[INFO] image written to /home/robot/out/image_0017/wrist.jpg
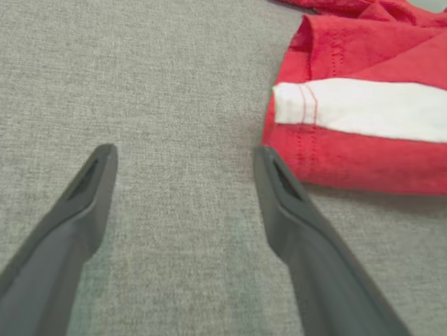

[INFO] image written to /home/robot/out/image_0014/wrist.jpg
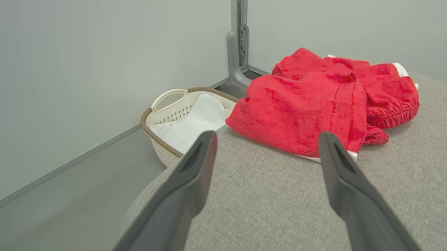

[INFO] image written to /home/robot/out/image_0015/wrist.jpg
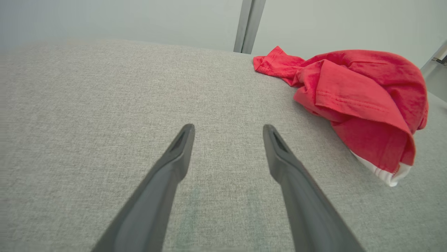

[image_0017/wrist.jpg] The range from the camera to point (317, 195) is 6.1 inches.
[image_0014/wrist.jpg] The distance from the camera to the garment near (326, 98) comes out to 10.0 inches.
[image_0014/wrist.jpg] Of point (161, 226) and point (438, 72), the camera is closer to point (161, 226).
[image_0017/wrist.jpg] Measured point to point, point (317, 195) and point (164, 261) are 2.9 inches apart.
